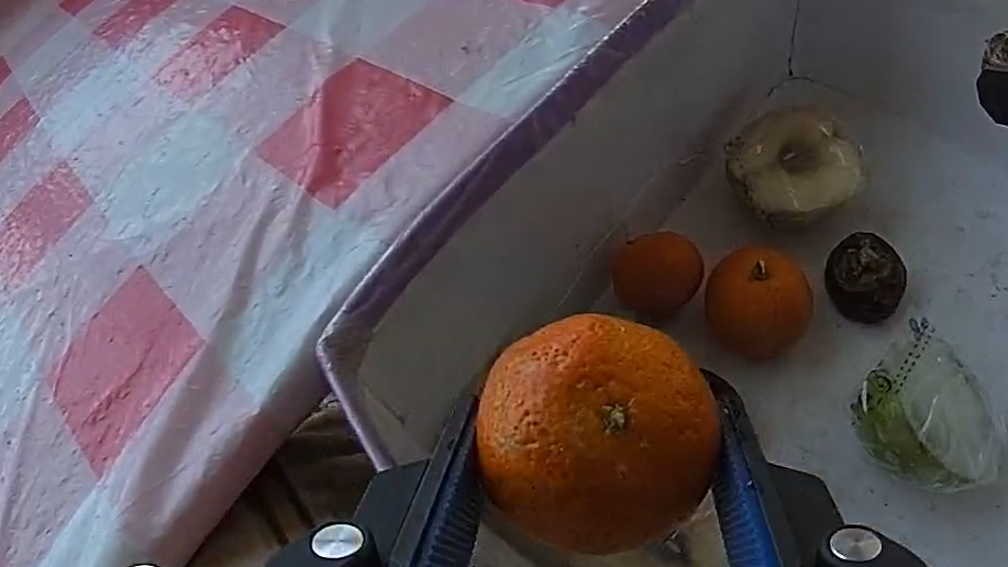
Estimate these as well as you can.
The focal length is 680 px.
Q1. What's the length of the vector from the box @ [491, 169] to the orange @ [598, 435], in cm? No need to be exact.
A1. 12cm.

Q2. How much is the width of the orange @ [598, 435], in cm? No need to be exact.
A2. 4cm.

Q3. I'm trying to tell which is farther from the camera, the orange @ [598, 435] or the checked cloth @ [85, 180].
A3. The checked cloth.

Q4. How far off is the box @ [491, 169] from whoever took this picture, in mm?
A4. 201mm.

